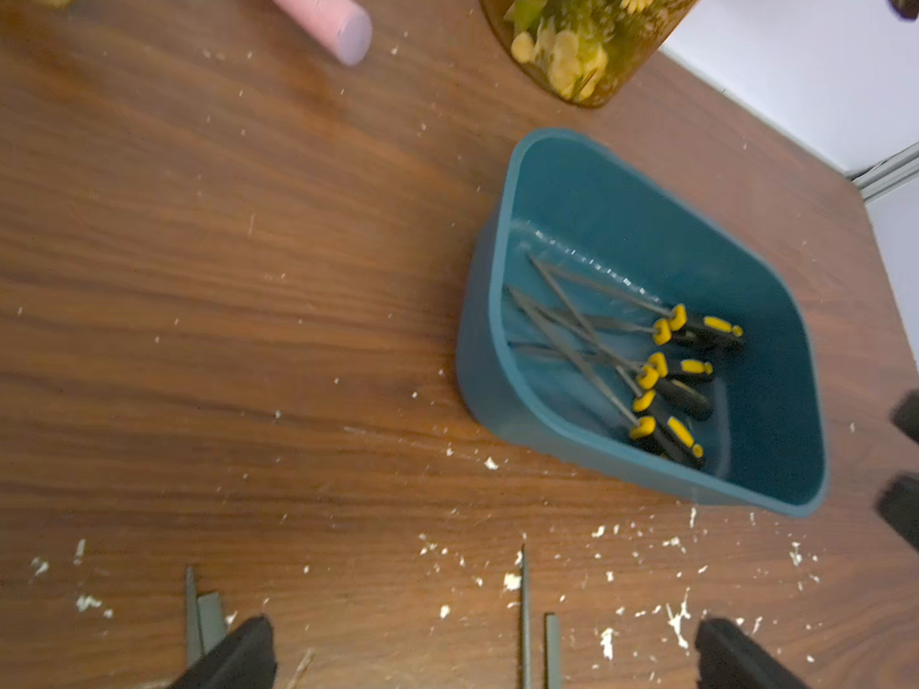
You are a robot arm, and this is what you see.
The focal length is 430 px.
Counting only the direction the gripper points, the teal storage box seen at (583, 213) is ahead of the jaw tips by 22.8 centimetres.
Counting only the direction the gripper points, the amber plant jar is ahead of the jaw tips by 31.6 centimetres.
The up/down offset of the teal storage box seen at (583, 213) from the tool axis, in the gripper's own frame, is 5.3 centimetres up.
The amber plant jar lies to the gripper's right.
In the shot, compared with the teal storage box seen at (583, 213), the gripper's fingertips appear lower.
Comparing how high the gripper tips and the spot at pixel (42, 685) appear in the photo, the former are higher.
